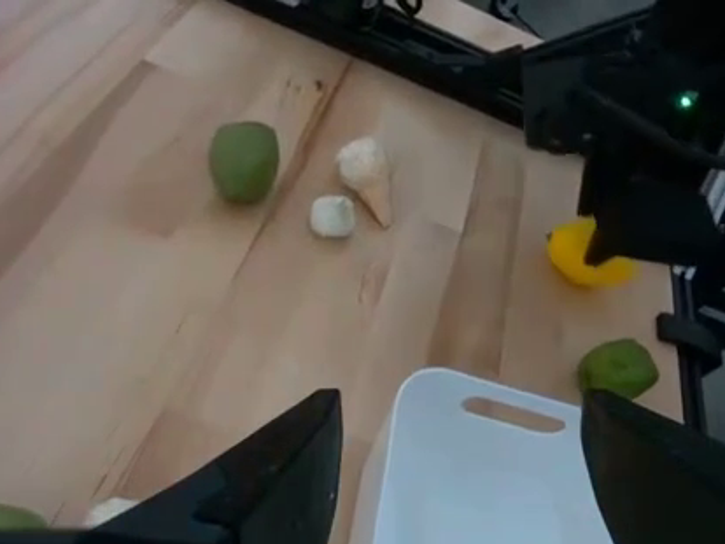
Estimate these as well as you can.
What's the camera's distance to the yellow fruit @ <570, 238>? approx. 44.0 cm
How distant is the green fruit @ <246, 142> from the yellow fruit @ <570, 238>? approx. 24.6 cm
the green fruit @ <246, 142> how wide approx. 4.2 cm
